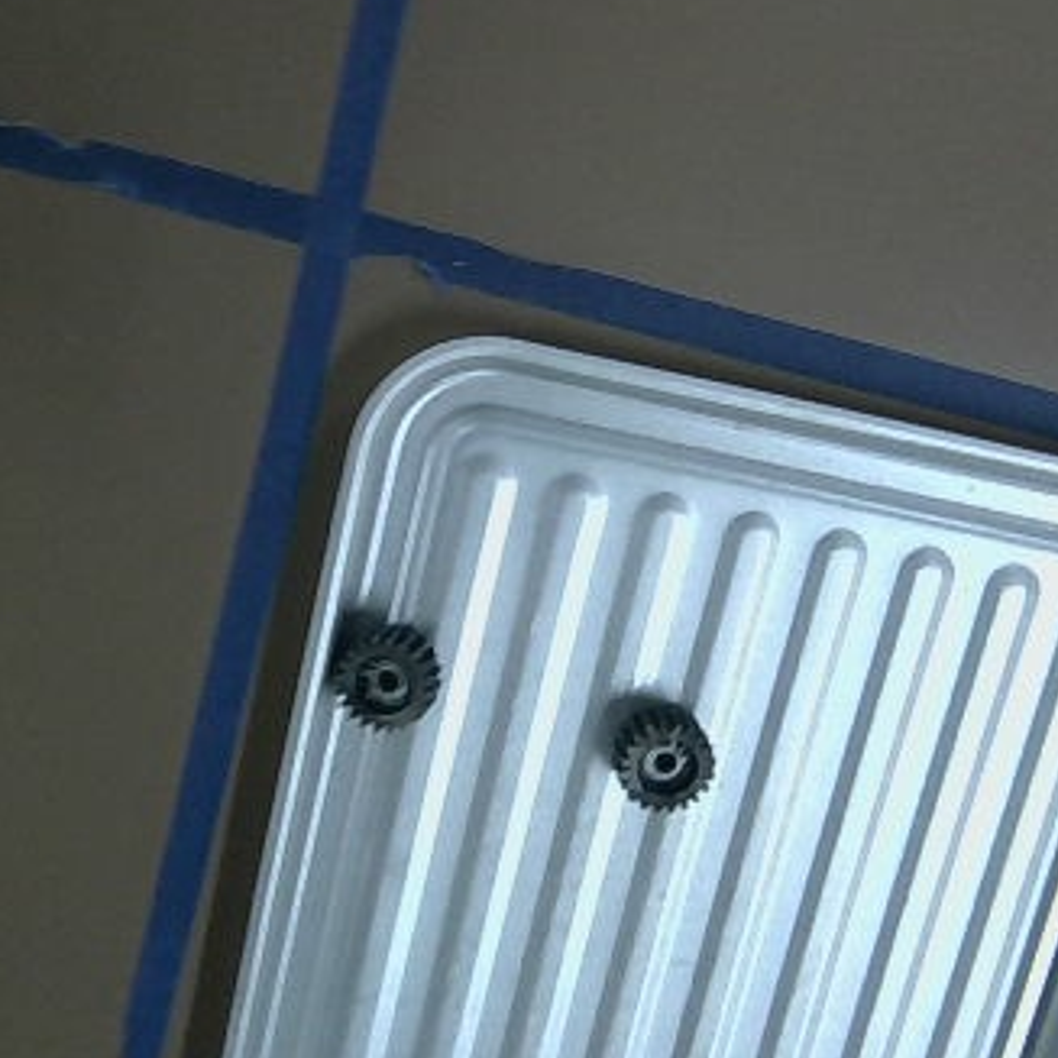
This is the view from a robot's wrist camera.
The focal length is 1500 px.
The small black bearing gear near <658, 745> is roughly 2 centimeters across.
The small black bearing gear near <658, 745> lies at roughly 33 centimeters from the camera.
